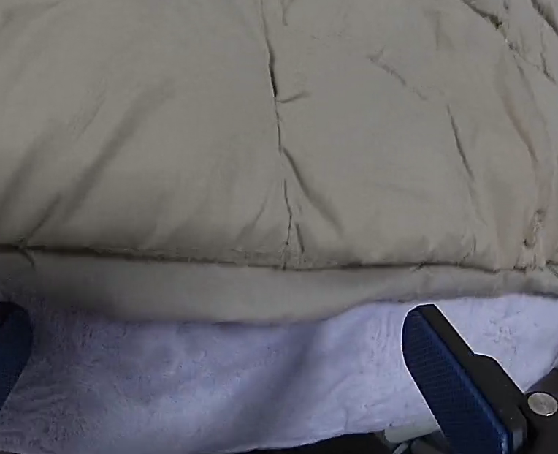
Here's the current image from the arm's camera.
How far away does point <349, 175> sit from the point where this was shot? Report lengths in centimetres.
I'd say 13.9 cm.
If you measured from the camera, how much farther would point <394, 123> be than point <98, 406>? Report lengths in centimetres.
Just about 3.5 cm.
What is the true 3D distance from point <195, 356> to point <364, 340>? Report lengths in centimetres.
7.4 cm
For point <308, 264> and point <364, 340>, which is farther from the camera?
The more distant is point <364, 340>.
Which of point <195, 356> and point <483, 248> is at the front, depth-wise?
Point <195, 356>, I think.
How far apart, point to point, are point <308, 264> and point <394, 123>? Report lengths in centimetres.
Best guess: 6.4 cm.
